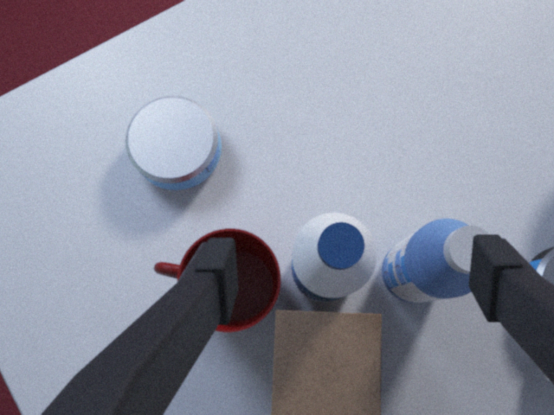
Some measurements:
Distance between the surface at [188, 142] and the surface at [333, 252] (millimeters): 214 mm
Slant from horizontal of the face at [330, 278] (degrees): 61°
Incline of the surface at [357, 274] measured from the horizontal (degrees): 61°
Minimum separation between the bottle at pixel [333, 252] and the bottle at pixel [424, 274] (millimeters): 23 mm
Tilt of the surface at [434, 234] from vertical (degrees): 26°
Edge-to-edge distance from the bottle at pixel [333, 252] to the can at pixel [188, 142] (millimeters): 110 mm
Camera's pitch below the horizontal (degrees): 78°
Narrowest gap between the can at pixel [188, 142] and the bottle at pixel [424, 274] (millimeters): 183 mm
